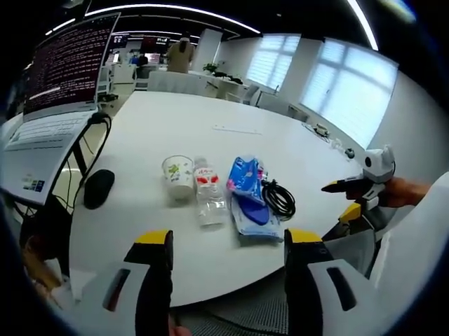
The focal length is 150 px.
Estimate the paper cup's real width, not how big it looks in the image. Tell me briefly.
Best guess: 5.7 centimeters.
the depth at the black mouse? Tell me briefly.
I'd say 22.0 centimeters.
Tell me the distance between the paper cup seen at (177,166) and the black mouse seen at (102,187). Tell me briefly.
Around 17.7 centimeters, point to point.
